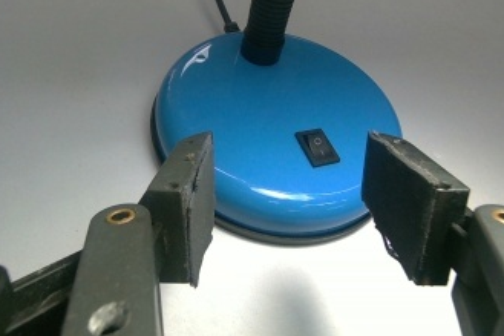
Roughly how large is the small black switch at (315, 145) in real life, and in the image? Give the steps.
True size ~ 1.9 cm
Endpoints: (307, 130), (326, 163)
Size in the image = sqrt((326 - 307)**2 + (163 - 130)**2) = 38 px
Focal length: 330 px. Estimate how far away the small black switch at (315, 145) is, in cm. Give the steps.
Distance = focal length * true size / size in the image = 330 * 1.9 / 38 = 16.5 cm
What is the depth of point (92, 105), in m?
0.182
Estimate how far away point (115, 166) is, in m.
0.162
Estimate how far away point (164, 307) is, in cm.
12.8
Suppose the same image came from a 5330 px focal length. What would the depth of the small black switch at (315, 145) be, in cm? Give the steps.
Distance = focal length * true size / size in the image = 5330 * 1.9 / 38 = 266.5 cm
